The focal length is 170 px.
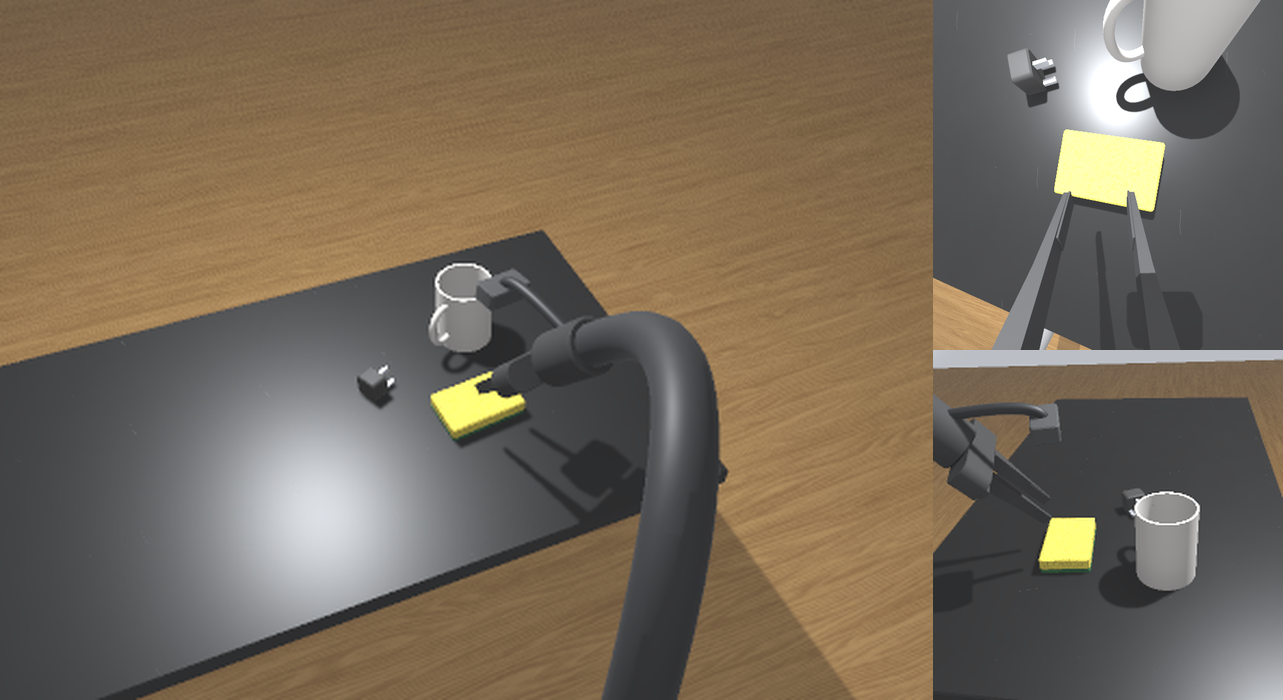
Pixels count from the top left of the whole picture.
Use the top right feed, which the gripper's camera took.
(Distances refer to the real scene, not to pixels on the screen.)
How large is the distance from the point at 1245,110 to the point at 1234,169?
6.5 cm

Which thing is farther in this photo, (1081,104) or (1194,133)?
(1081,104)

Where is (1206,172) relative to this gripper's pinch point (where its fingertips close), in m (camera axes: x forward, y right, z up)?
(0.061, 0.117, 0.020)

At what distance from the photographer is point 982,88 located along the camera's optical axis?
0.23m

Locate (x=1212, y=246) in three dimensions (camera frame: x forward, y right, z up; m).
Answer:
(0.184, 0.116, -0.079)

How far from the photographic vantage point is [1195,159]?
0.616 feet

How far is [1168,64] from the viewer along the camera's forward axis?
153mm

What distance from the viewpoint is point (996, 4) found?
229 millimetres

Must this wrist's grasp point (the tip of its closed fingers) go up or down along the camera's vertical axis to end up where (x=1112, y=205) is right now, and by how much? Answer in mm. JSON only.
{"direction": "down", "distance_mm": 20}

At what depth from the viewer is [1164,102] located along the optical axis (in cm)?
19.4

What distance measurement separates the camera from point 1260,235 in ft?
0.58

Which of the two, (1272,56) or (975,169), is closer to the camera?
(1272,56)

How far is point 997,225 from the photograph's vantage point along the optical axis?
0.733ft

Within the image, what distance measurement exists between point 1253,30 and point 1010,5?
30.4 cm

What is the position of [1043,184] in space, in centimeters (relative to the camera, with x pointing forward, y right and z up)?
(21.4, -8.4, -1.3)

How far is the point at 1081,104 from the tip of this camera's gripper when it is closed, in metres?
0.14

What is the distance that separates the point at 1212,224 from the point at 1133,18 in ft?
0.85

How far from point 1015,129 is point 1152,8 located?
0.20m

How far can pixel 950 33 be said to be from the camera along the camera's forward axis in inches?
9.41

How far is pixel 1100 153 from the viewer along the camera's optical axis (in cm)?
17.9

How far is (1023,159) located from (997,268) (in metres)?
0.15

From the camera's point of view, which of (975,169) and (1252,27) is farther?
(975,169)

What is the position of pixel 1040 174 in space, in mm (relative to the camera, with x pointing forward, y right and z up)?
(215, -88, 1)

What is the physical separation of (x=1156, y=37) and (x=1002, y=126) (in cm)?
20.8

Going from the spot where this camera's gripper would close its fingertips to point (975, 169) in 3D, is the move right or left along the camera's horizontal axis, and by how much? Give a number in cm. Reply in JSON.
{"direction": "left", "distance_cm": 17.7}
